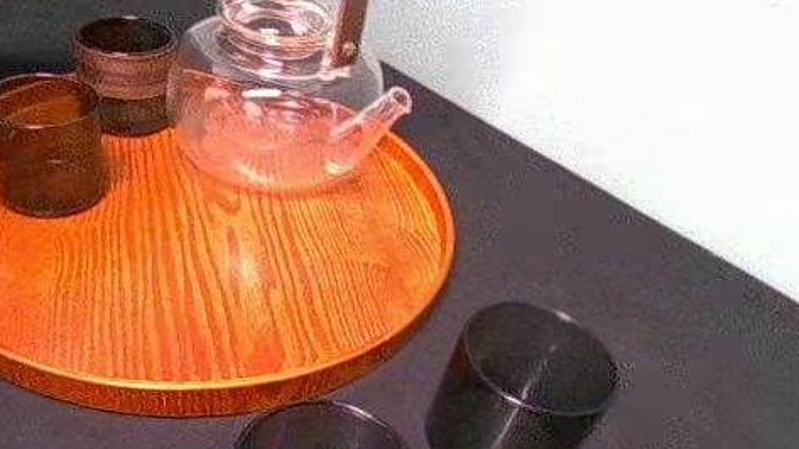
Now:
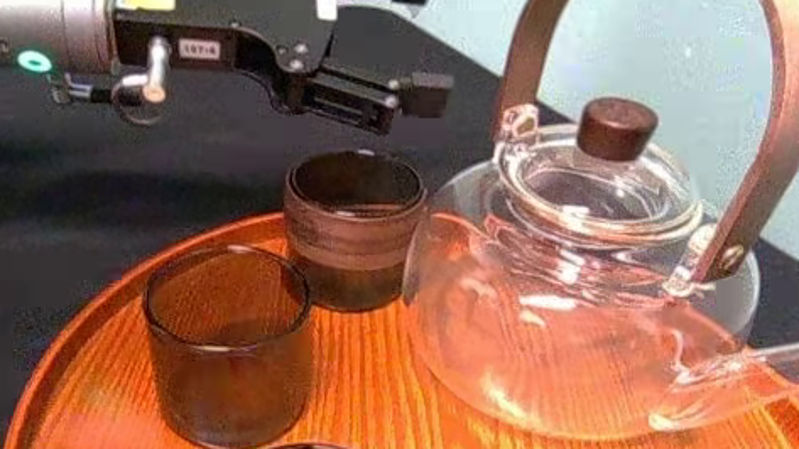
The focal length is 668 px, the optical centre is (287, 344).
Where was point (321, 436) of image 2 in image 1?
[120, 209]
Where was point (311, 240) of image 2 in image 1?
[97, 78]
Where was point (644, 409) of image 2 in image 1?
[321, 158]
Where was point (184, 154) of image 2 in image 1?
out of view
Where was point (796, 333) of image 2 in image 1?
[434, 134]
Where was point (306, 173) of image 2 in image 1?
[87, 30]
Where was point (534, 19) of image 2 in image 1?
out of view
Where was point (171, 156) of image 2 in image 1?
out of view
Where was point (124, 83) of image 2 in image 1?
out of view
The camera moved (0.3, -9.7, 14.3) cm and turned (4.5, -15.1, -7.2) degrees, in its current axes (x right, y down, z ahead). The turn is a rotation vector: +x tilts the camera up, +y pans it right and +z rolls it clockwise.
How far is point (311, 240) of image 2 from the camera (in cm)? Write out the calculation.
In image 1: (97, 78)
Lens distortion: small
Corrected for the turn = (97, 78) rotated by (-4.5, 15.1, 7.2) degrees = (309, 135)
Parallax in y = 135 - 240 = -105 px
Pixels from centre = 135 - 344 = -209 px
Depth = (focal length * move down - pixels from centre * move ahead) / parallax = (668 * (-9.7) - (-209) * 14.3) / (-105) = (-6479.6 - (-2988.7)) / (-105) = -3490.9 / (-105) = 33.2 cm
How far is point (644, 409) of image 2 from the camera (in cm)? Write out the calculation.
In image 1: (321, 158)
Lens distortion: small
Corrected for the turn = (321, 158) rotated by (-4.5, 15.1, 7.2) degrees = (523, 222)
Parallax in y = 222 - 409 = -187 px
Pixels from centre = 222 - 344 = -122 px
Depth = (focal length * move down - pixels from centre * move ahead) / parallax = (668 * (-9.7) - (-122) * 14.3) / (-187) = (-6479.6 - (-1744.6)) / (-187) = -4735 / (-187) = 25.3 cm
